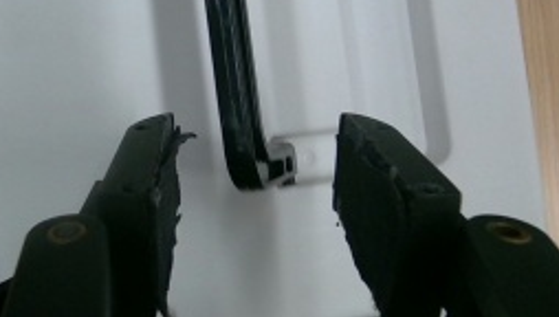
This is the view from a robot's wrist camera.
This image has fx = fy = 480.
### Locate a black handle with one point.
(227, 29)

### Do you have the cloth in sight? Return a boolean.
False

